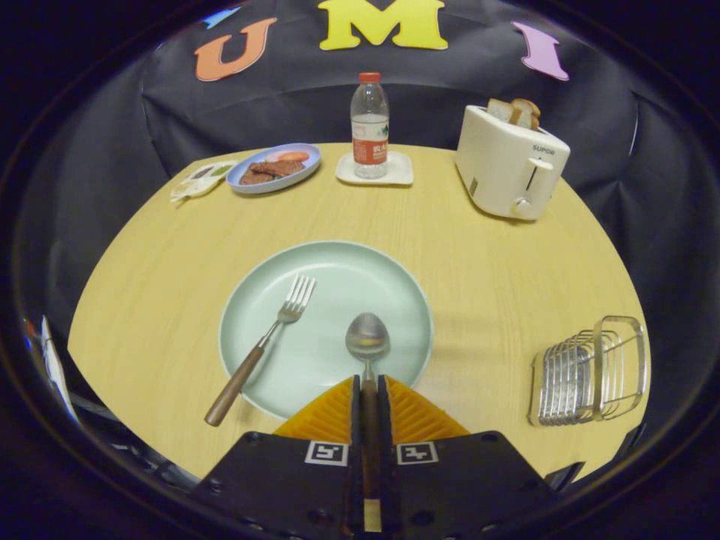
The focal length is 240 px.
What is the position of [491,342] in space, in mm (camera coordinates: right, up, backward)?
(131, -83, -205)

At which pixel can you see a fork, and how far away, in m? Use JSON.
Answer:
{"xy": [290, 311], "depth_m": 0.234}

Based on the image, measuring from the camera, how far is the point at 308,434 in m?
0.075

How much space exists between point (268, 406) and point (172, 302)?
0.217 m

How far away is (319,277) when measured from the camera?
263 mm

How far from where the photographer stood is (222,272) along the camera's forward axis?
0.930 ft

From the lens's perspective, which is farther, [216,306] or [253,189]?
[253,189]

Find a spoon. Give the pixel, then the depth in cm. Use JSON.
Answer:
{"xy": [367, 336], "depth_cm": 18.6}

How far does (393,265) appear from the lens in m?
0.244

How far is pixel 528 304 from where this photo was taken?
230 millimetres

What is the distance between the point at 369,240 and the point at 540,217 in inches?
12.44

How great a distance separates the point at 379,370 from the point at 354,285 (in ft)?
0.344

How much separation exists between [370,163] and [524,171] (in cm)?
24.9

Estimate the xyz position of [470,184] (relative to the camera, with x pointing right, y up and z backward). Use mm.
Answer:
(179, 162, -344)

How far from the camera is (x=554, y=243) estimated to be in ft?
0.957

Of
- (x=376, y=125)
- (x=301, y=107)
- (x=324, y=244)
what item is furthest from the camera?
(x=301, y=107)

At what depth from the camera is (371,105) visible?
0.910 ft

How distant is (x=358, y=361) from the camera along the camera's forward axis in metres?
0.201

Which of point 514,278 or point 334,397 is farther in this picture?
point 514,278
